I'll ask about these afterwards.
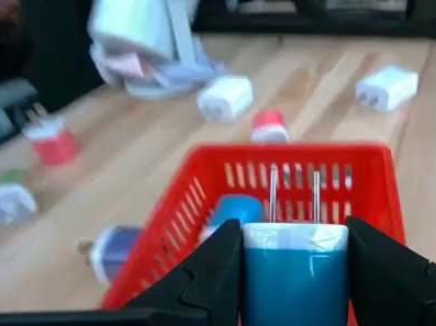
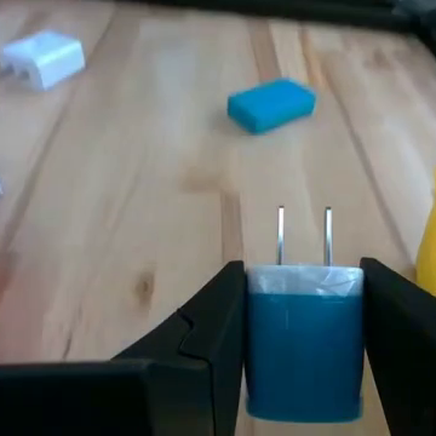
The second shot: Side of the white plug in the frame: left.
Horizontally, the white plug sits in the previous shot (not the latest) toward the right.
